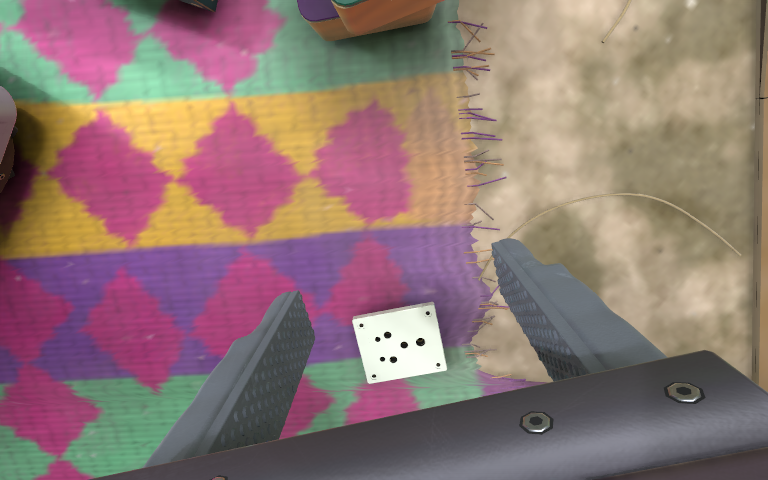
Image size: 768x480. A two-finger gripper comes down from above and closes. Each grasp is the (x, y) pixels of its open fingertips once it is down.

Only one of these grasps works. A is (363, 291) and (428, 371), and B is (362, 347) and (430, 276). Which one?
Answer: A

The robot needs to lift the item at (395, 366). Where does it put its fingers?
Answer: [[348, 341], [452, 322]]

